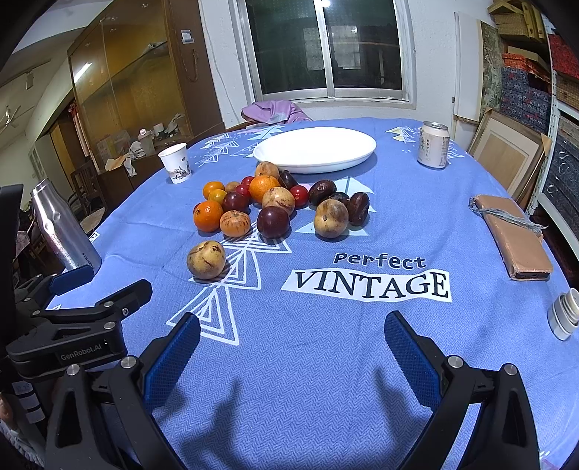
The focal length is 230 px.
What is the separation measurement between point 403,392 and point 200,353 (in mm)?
173

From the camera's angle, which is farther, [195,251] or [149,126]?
[149,126]

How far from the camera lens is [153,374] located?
0.194 ft

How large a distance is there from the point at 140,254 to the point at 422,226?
0.410 meters

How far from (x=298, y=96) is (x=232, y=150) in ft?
3.860

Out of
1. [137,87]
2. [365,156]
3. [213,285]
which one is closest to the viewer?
[213,285]

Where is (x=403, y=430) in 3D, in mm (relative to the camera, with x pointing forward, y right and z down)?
(100, 80, 135)

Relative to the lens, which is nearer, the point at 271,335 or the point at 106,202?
the point at 271,335

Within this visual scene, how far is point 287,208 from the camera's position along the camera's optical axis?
30.1 cm

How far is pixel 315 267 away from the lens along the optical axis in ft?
0.781

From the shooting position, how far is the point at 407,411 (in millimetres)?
111

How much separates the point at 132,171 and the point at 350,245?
1.620 meters

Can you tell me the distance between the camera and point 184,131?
1270 millimetres

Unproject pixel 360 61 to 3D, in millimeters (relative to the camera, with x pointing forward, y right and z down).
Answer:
(1200, 480, -1211)

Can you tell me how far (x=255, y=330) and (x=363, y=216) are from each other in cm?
17.9

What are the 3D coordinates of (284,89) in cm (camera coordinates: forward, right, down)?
(148.0, -4.0, -109.6)

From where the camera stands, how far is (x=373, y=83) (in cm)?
128.3

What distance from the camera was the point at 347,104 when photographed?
1341 mm

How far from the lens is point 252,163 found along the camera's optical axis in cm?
50.6

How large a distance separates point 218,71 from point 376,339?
5.926ft

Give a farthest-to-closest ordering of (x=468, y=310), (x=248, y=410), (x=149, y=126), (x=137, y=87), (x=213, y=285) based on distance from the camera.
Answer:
(x=149, y=126) → (x=137, y=87) → (x=213, y=285) → (x=468, y=310) → (x=248, y=410)

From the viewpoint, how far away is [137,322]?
0.684 feet
